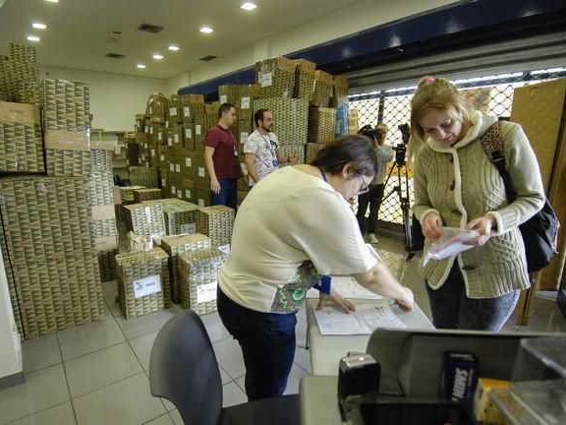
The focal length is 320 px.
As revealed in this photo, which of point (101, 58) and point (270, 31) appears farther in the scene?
point (101, 58)

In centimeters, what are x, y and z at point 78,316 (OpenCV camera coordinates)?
(-142, 72, 215)

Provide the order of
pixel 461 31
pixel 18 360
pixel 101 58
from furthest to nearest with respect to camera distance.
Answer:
pixel 101 58
pixel 461 31
pixel 18 360

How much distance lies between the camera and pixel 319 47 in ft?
14.2

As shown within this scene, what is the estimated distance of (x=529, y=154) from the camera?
1.07m

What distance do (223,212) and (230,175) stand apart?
80 centimetres

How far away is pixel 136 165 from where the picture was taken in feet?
25.5

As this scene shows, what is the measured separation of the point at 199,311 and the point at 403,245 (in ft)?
9.27

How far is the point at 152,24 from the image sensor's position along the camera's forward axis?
4.85m

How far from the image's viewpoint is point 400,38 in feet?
11.0

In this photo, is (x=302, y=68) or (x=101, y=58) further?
(x=101, y=58)

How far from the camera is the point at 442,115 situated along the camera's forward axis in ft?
3.54

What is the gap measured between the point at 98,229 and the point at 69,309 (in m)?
0.76

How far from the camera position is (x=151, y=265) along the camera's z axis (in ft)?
7.57

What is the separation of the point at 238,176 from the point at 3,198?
2342mm

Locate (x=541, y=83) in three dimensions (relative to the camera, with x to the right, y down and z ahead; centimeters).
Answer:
(172, -86, 222)

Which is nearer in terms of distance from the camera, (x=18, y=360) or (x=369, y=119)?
(x=18, y=360)

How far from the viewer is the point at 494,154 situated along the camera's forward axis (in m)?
1.08

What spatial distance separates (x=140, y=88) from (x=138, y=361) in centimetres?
898

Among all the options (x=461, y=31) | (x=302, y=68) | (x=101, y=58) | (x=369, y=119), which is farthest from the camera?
(x=101, y=58)

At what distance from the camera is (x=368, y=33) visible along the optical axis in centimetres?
374

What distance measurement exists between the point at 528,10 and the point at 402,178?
2.23 m

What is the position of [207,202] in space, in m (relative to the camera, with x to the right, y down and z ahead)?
(-1.10, -0.15, 4.61)
